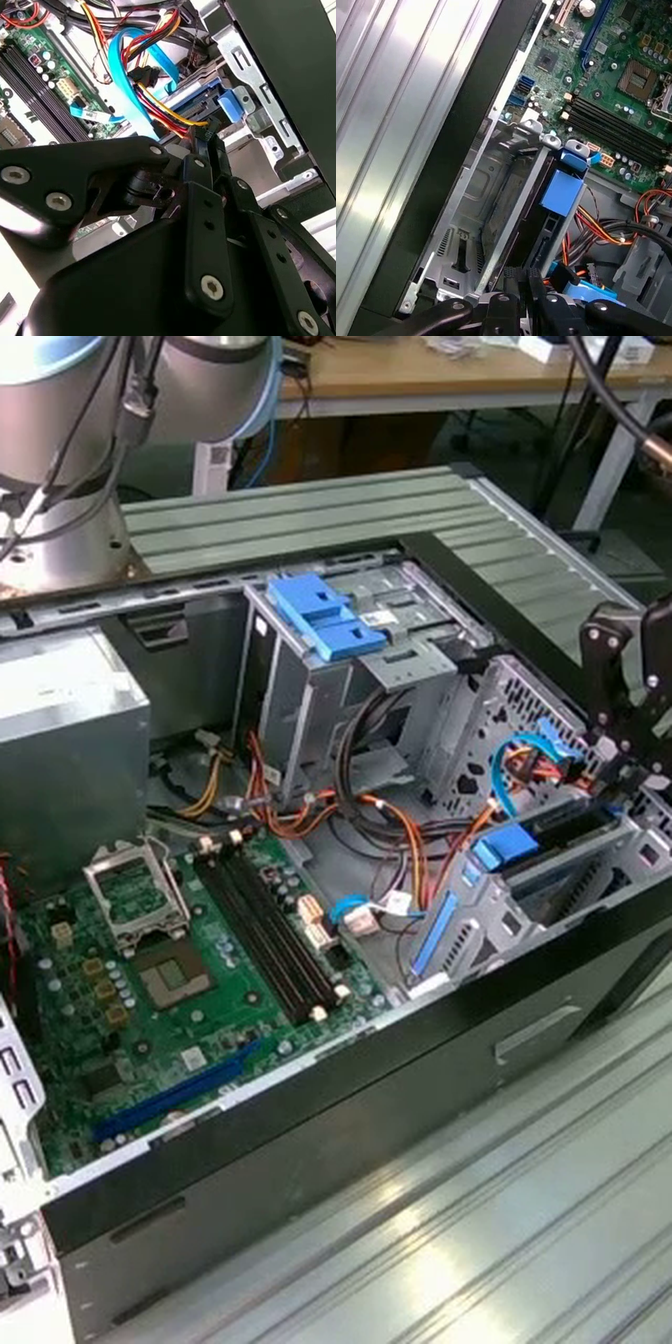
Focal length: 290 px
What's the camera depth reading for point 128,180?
11.0 centimeters
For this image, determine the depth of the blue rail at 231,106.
16.1 centimeters
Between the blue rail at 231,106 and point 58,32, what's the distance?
23.2 centimeters
